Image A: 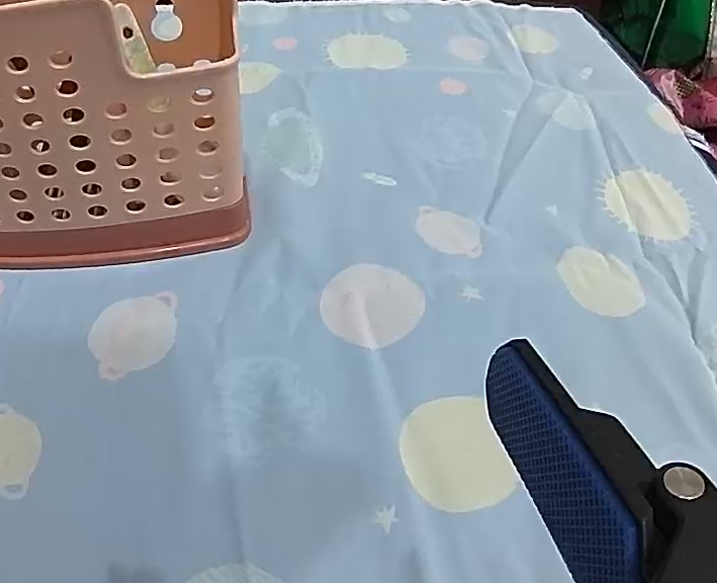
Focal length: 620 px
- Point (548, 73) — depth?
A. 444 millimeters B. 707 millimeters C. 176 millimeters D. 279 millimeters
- A
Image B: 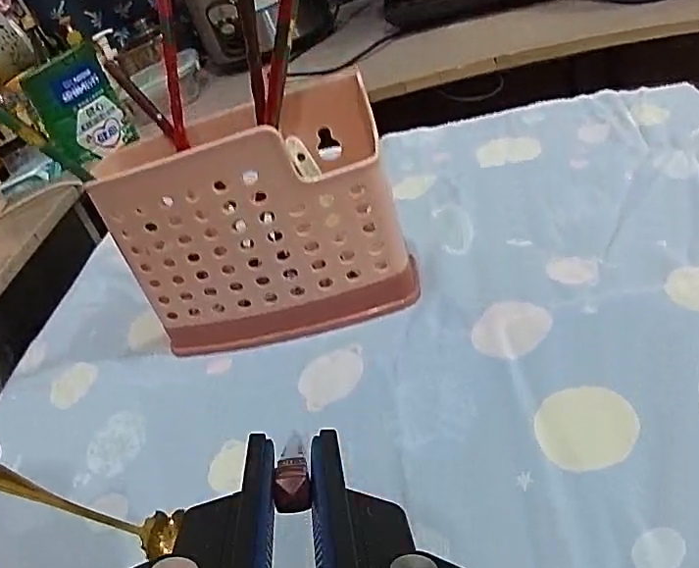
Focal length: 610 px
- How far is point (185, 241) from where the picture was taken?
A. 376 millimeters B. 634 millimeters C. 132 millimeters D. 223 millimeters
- A
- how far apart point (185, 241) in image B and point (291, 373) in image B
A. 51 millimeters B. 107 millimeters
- B
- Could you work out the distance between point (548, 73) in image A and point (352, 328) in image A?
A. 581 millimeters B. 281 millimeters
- B
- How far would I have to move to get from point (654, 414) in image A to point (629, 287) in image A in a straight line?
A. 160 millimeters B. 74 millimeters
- B
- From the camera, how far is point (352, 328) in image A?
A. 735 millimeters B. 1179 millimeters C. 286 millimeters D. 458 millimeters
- C
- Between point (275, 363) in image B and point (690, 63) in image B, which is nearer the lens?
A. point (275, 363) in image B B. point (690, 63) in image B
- A
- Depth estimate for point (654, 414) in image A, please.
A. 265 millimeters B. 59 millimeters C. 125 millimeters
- A
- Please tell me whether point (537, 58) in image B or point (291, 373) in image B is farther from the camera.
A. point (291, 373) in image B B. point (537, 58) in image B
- B
